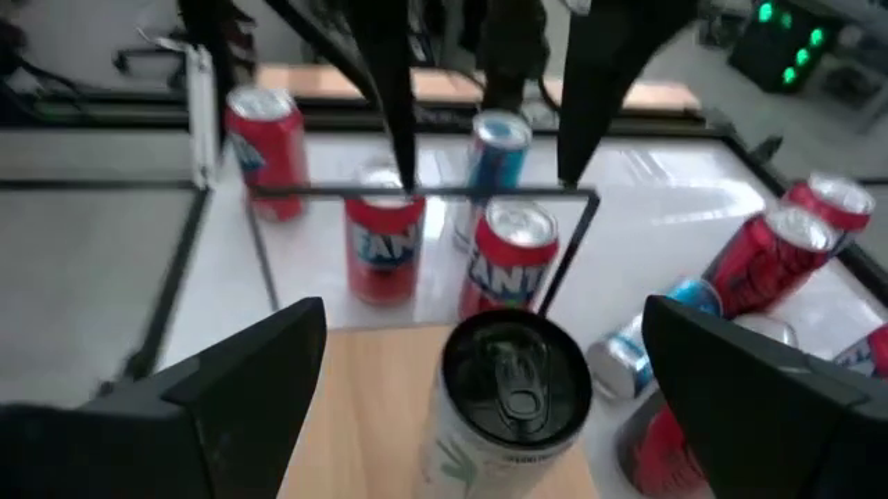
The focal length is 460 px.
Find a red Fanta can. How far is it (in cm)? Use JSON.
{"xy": [779, 248], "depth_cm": 35.6}
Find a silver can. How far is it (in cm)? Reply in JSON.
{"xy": [514, 383], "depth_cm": 16.2}
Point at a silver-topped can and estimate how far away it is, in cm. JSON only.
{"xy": [620, 369], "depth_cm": 35.3}
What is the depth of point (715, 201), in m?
0.596
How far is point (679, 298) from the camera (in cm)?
40.4
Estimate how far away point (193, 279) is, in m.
0.421
